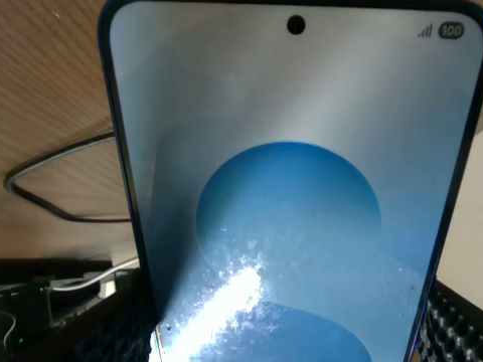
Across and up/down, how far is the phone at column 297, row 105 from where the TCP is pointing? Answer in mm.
right by 3 / up by 56

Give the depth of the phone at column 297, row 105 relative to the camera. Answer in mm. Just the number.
68

